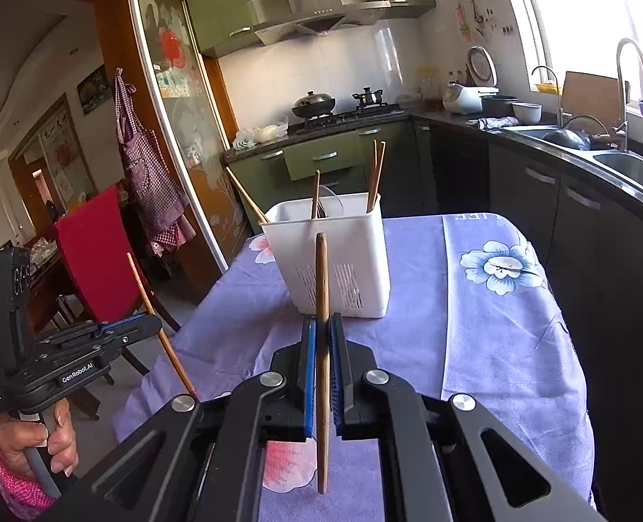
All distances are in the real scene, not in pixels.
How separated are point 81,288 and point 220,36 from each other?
5.827 feet

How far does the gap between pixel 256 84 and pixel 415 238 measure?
2.08 m

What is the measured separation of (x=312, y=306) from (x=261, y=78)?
7.168ft

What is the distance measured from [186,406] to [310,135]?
1.77 meters

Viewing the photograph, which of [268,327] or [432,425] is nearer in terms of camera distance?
[432,425]

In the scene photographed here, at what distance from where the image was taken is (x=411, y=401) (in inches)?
2.92

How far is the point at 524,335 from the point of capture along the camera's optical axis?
26.8cm

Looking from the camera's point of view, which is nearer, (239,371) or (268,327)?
(239,371)

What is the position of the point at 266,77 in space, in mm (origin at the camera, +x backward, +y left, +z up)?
(-1871, 441, 1477)

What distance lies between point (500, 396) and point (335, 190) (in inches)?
68.72

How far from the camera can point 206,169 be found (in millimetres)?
1478

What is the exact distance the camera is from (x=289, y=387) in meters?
0.08

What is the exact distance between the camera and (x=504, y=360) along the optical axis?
0.832ft

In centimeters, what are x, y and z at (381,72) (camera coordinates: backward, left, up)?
(-188.7, -50.3, 154.4)

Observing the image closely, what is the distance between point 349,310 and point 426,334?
108mm

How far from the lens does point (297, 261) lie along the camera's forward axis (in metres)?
0.35

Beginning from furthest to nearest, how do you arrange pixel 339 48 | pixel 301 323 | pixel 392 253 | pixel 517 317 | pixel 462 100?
pixel 339 48 > pixel 462 100 > pixel 392 253 > pixel 301 323 > pixel 517 317

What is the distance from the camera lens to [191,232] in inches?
54.44

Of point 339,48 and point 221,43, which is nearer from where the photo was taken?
point 221,43

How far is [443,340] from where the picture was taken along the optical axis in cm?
30.6

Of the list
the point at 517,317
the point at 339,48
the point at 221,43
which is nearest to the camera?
the point at 517,317

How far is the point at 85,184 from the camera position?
2202mm

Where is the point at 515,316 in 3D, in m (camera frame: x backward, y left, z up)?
(-0.295, -0.252, -0.073)
